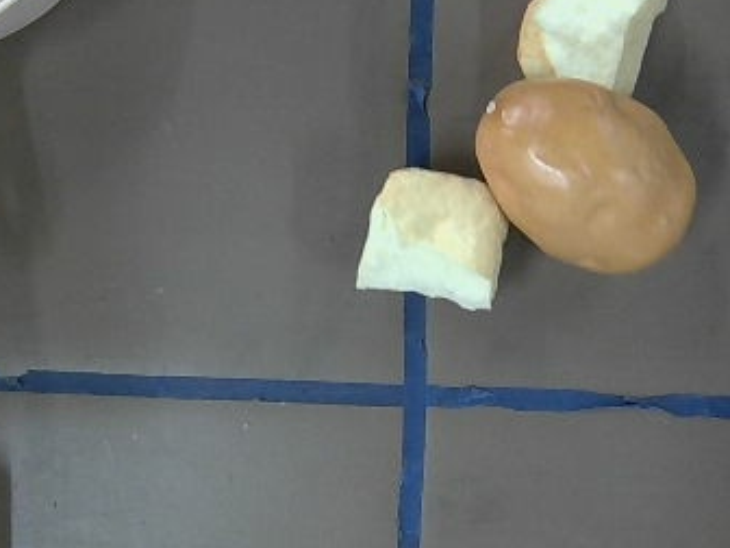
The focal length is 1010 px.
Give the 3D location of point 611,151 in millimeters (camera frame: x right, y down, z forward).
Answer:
(83, -41, 343)

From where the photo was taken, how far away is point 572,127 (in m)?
0.34

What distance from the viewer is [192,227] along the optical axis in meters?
0.41

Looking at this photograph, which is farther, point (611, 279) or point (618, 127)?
point (611, 279)

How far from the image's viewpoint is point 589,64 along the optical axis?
1.214 ft

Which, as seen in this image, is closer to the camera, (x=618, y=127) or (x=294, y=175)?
(x=618, y=127)

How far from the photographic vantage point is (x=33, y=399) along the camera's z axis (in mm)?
413

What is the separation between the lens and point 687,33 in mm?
399

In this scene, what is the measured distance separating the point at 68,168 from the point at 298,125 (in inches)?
3.74

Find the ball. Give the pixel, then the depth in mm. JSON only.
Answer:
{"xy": [585, 177], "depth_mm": 341}

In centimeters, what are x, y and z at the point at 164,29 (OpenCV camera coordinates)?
(-8.0, -9.8, 39.9)

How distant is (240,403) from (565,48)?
0.619ft

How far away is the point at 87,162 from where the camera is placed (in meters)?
0.40

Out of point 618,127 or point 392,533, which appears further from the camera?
point 392,533

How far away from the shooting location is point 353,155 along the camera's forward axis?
1.323ft

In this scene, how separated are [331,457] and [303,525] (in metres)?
0.03

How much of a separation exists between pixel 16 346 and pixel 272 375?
106 mm

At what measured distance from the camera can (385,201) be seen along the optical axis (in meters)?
0.38
